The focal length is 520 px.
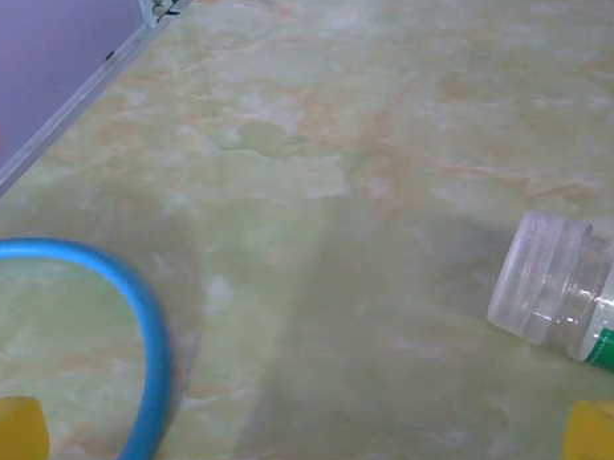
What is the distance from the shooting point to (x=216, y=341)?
7.60 inches

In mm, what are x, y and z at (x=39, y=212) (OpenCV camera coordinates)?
(-129, -8, 247)

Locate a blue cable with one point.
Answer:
[155, 365]

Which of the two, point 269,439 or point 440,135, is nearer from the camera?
point 269,439

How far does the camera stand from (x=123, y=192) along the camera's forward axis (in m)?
0.253

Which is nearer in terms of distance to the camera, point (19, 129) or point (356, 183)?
point (356, 183)

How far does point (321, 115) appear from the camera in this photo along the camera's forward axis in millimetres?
286

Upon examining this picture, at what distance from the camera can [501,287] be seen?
157 mm

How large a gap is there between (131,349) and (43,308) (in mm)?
46

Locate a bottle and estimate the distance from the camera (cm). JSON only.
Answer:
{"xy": [609, 312], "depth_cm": 14.7}

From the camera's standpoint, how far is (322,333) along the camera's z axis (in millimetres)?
193

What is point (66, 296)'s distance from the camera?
0.211m

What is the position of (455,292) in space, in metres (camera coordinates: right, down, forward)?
(0.057, 0.024, 0.201)

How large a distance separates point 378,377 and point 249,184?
0.375 feet

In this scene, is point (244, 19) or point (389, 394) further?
point (244, 19)

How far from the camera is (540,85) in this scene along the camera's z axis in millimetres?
293

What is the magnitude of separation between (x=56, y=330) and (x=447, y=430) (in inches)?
5.84

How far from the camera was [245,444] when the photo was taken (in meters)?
0.166

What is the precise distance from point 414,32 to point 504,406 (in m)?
0.255
